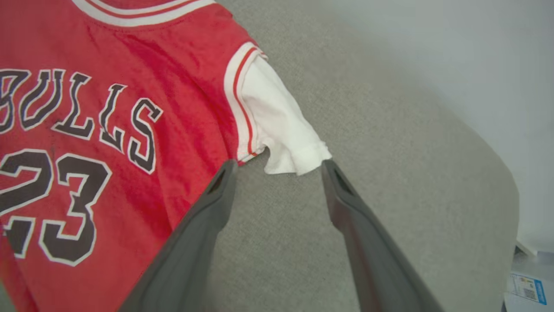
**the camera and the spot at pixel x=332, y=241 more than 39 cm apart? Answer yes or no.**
no

